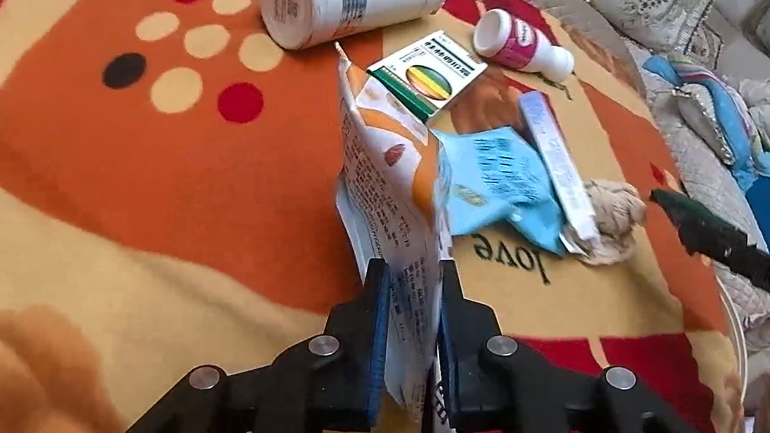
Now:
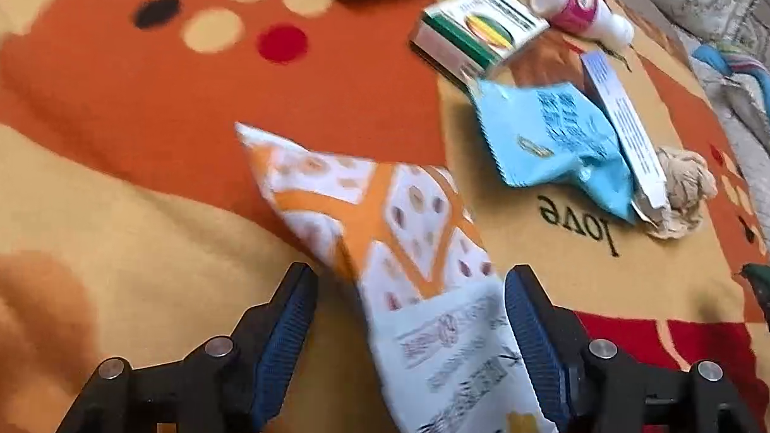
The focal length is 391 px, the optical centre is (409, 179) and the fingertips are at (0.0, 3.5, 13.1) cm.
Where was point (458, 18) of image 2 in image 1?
[400, 72]
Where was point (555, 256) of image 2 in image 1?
[488, 287]
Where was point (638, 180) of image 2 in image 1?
[568, 216]
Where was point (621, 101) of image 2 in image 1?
[554, 141]
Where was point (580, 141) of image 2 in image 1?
[513, 186]
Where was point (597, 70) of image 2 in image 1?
[533, 111]
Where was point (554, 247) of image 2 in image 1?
[487, 279]
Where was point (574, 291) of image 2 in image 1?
[506, 317]
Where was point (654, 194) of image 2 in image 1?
[582, 227]
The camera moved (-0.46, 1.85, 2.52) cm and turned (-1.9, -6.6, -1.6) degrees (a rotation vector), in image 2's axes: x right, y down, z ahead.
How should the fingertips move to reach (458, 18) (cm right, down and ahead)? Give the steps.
Same point in image 1: (400, 72)
Lens distortion: too large to triangulate
Depth by eye ≈ 21.2 cm
Right of the camera ≈ 2.8 cm
Down from the camera ≈ -9.4 cm
From the fingertips = (right, down, depth) - fingertips = (2.8, -9.4, 21.2) - (0.0, 3.5, 13.1) = (2.8, -12.9, 8.1) cm
Between the fingers? no
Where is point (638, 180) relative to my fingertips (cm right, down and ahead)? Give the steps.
Same point in image 1: (568, 216)
Lens distortion: too large to triangulate
Depth by eye ≈ 19.2 cm
Right of the camera ≈ 12.9 cm
Down from the camera ≈ 0.1 cm
From the fingertips = (right, down, depth) - fingertips = (12.9, 0.1, 19.2) - (0.0, 3.5, 13.1) = (12.9, -3.4, 6.1) cm
Between the fingers? no
